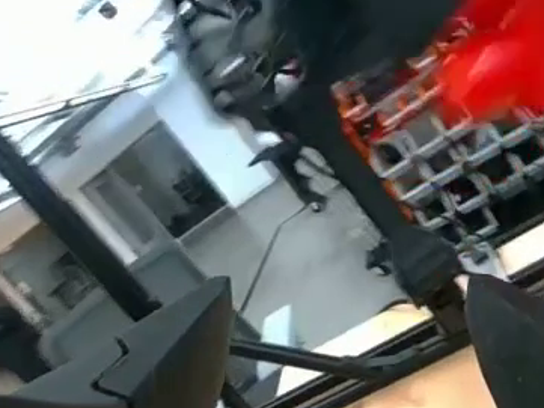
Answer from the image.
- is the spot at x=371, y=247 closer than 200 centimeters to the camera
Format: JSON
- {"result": false}
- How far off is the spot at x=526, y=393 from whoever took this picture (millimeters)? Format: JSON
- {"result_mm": 78}
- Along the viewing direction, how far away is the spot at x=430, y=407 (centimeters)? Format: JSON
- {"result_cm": 58.5}
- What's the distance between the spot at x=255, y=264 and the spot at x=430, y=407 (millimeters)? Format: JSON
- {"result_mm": 3902}
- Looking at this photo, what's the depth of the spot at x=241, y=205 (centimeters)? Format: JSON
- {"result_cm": 541.5}
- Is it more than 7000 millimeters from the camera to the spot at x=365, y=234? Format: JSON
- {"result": false}
